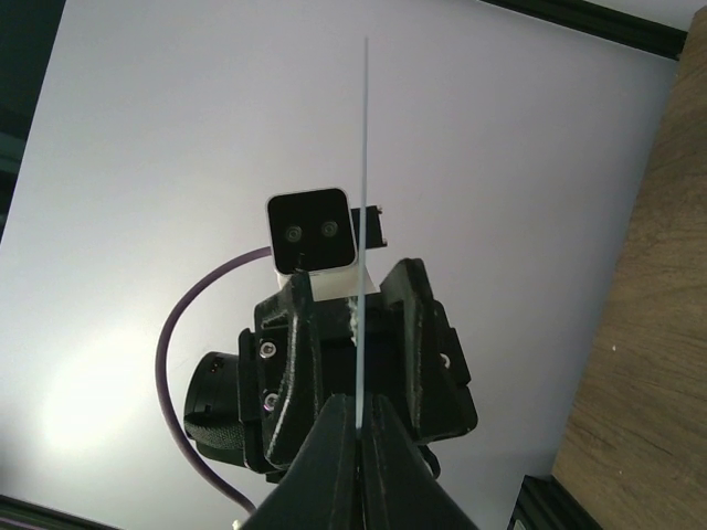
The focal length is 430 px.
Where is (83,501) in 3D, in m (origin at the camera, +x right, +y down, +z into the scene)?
(-0.449, 0.398, 0.715)

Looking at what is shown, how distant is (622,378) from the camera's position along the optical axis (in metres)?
0.541

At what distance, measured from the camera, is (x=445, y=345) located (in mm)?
209

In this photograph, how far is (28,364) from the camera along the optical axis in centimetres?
70.8

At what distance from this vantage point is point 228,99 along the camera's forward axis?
0.692 metres

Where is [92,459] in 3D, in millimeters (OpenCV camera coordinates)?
(-433, 326, 712)

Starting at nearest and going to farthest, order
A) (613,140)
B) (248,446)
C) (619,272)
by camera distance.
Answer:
(248,446) < (619,272) < (613,140)

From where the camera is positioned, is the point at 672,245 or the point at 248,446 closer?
the point at 248,446

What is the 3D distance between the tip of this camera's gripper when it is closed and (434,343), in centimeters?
4.8

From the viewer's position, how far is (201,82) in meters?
0.692

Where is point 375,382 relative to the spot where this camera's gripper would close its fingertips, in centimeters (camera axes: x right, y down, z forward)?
(0.9, 1.7, 9.4)

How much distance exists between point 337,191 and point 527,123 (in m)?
0.581

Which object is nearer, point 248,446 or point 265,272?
point 248,446

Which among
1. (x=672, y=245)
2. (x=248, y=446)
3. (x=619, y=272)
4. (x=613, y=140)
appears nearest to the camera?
(x=248, y=446)

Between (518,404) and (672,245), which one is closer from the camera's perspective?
(672,245)

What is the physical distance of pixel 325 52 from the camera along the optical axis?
0.690 meters

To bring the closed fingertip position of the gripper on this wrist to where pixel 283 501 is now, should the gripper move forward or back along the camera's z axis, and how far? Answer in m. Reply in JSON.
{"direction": "back", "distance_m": 0.041}

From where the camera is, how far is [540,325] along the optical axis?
69.5cm

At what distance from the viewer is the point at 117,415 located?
0.709 metres

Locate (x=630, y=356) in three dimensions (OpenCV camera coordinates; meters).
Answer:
(0.353, 0.115, 0.540)

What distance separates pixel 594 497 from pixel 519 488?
0.639 ft

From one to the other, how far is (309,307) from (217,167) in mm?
630

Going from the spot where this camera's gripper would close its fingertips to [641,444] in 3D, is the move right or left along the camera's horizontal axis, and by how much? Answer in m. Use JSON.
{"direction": "right", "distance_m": 0.325}

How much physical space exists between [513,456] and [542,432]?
0.063 meters

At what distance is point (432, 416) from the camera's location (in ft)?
0.516

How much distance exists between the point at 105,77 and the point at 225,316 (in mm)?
435

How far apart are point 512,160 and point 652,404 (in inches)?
15.61
